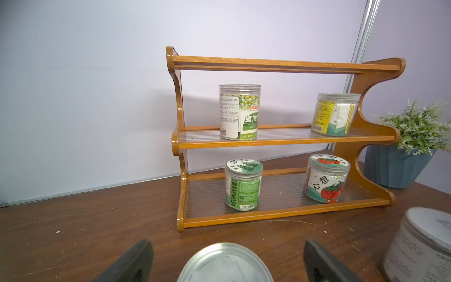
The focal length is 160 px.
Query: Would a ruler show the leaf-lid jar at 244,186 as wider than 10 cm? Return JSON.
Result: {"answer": false}
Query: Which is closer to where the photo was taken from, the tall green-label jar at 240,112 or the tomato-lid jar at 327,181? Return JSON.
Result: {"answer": "tall green-label jar"}
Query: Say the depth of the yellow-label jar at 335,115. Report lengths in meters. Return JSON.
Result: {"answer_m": 0.348}
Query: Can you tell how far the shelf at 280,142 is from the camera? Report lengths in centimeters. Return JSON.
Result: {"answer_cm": 31.3}
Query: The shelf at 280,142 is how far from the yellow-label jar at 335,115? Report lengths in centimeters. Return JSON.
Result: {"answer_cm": 15.0}
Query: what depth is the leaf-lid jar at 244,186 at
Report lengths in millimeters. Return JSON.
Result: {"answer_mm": 322}
